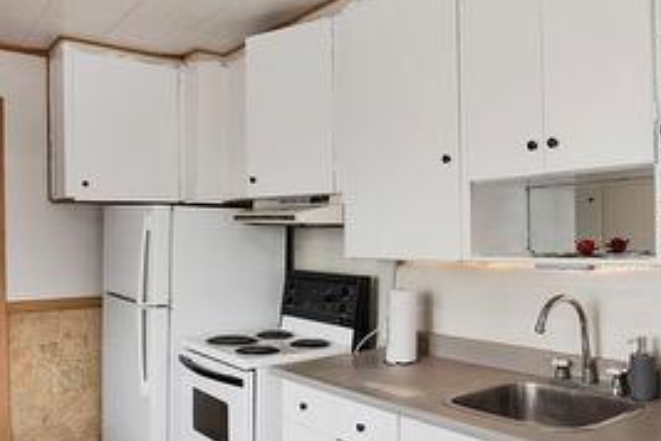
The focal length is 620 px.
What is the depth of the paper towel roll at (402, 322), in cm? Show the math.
Endpoints: (405, 288), (401, 364)
Physical size ~ 30.4 cm
Size in pixels = sqrt((405 - 401)**2 + (364 - 288)**2) = 76 px
Distance from the camera = focal length * physical size / size in pixels = 620 * 30.4 / 76 = 248.0 cm
